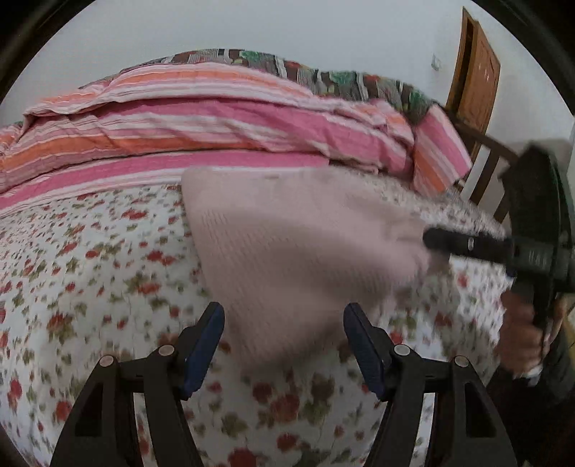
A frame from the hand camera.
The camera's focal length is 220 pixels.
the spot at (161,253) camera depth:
8 in
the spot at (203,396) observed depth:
4 in
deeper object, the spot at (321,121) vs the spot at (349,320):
the spot at (321,121)
